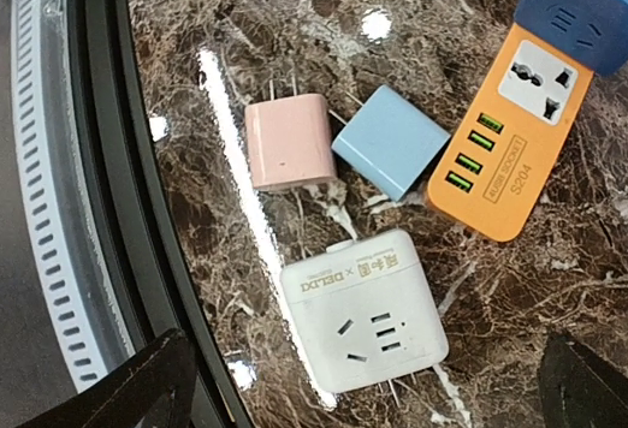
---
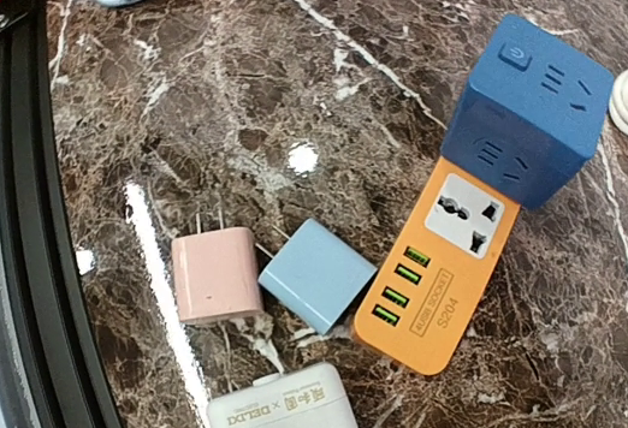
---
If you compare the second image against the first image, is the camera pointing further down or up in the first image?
Down.
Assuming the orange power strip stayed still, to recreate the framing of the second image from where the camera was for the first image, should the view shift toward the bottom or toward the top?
Toward the top.
